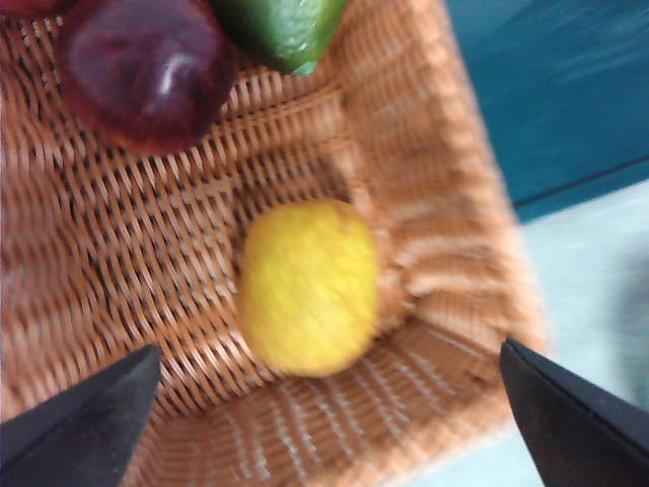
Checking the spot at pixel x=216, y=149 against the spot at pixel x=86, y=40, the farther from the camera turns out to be the spot at pixel x=216, y=149.
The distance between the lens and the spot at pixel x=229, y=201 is 208 mm.
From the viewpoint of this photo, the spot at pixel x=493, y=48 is 232 mm away.
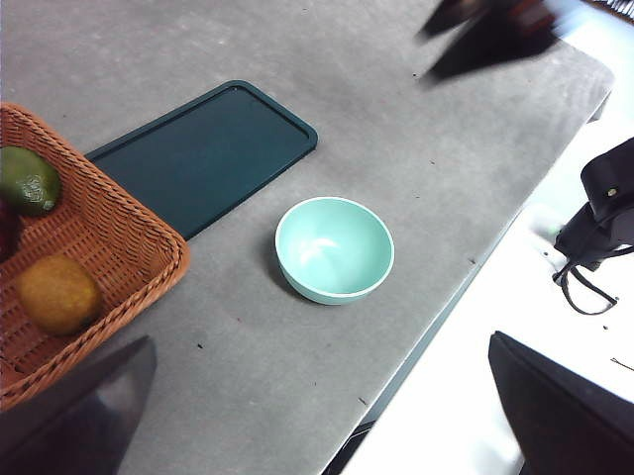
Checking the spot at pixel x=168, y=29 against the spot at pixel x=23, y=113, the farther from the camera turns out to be the spot at pixel x=168, y=29.
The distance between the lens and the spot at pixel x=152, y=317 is 425 mm.
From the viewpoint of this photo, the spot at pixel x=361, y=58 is 740 mm away.
